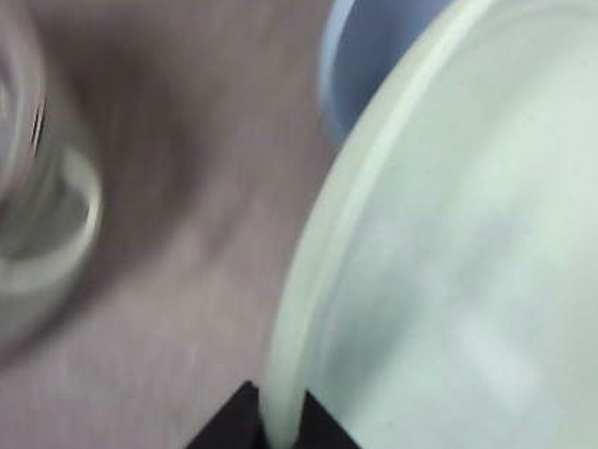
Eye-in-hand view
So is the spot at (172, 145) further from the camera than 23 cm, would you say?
Yes

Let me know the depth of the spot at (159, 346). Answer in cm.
40.3 cm

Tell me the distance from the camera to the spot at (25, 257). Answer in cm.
30.6 cm

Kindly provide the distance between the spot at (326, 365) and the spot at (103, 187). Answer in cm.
35.0 cm

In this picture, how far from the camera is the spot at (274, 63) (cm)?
49.1 cm

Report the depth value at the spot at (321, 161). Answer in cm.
46.2 cm

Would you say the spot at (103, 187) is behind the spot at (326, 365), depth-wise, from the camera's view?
Yes

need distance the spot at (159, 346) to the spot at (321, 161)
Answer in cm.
17.1 cm

